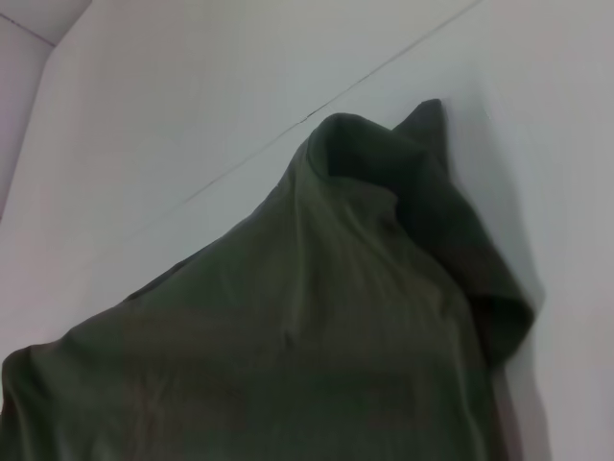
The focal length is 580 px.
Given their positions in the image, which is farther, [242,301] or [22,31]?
[22,31]

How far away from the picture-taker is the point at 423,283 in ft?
0.831

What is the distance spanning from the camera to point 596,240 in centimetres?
23.9

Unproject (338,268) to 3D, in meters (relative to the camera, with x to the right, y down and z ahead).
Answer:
(0.013, 0.018, 0.290)

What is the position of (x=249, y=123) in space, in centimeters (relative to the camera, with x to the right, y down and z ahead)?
(-5.2, -9.1, 48.3)

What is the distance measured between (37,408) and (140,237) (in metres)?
0.172

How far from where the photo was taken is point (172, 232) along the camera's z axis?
20.15 inches

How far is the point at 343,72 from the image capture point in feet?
1.353

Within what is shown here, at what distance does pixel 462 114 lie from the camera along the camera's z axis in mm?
316

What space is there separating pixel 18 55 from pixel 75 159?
0.446 metres

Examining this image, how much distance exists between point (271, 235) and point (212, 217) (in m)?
0.145

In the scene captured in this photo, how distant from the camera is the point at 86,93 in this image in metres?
0.874

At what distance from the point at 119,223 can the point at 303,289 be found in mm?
355

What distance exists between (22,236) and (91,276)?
0.303 meters

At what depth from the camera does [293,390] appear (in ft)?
1.049

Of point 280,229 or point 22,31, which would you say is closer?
point 280,229

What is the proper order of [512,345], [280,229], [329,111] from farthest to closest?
[329,111] → [280,229] → [512,345]

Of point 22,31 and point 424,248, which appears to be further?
point 22,31

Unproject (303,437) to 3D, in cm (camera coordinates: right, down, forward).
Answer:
(-0.5, 10.5, 30.1)

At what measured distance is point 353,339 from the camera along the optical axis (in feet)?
0.966

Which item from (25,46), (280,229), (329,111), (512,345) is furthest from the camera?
(25,46)

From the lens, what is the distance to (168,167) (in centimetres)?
57.0

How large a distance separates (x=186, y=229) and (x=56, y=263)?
28.9 centimetres
